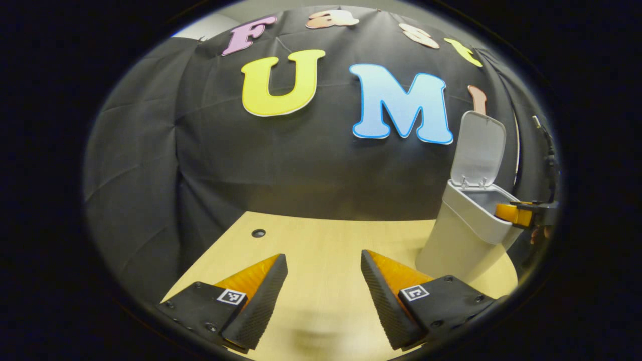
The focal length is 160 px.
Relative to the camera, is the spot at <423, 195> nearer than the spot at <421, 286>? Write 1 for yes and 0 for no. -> 0
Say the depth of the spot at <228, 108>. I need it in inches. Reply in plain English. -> The spot at <228, 108> sits 20.0 inches from the camera.
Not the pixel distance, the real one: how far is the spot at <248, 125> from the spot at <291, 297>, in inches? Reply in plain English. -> Measured point to point, the spot at <248, 125> and the spot at <291, 297> are 25.7 inches apart.
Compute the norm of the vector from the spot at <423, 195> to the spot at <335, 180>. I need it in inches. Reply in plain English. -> The distance of the spot at <423, 195> from the spot at <335, 180> is about 14.1 inches.
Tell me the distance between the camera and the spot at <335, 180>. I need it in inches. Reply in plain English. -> The camera is separated from the spot at <335, 180> by 22.4 inches.
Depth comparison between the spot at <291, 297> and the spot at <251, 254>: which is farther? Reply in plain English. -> Between the spot at <251, 254> and the spot at <291, 297>, the one that lies farther from the camera is the spot at <251, 254>.
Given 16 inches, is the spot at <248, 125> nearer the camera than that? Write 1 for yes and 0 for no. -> 0
